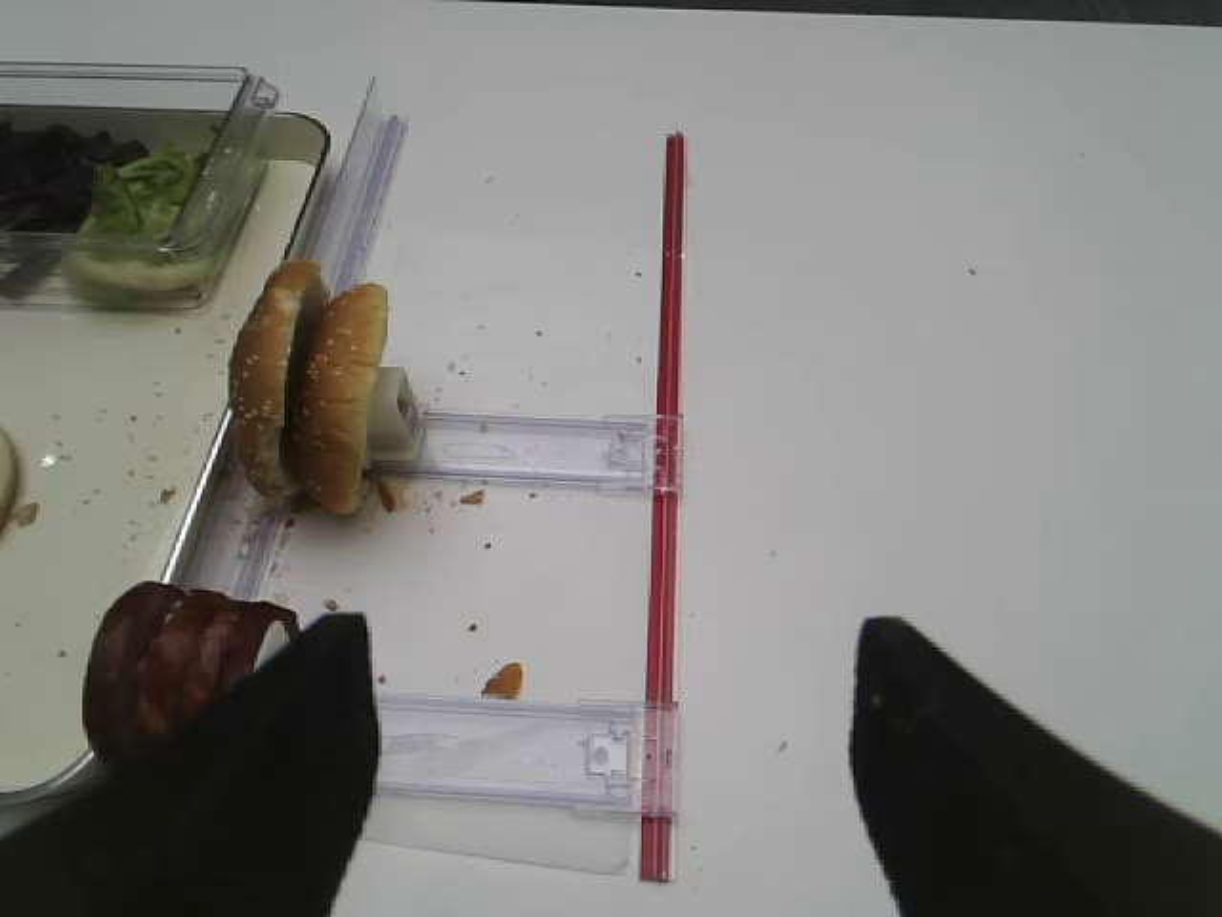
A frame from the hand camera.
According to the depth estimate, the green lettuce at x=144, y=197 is forty-eight centimetres from the camera.
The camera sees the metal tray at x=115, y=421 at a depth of forty-two centimetres.
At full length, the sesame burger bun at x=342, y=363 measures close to eight centimetres.
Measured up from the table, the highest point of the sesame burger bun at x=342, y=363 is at eight centimetres.
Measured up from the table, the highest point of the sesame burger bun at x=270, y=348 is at nine centimetres.
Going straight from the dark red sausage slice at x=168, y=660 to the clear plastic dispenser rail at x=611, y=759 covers fifteen centimetres.
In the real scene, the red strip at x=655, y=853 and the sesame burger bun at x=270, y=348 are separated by twenty-two centimetres, point to point.
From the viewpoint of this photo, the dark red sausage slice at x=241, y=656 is thirty centimetres away.
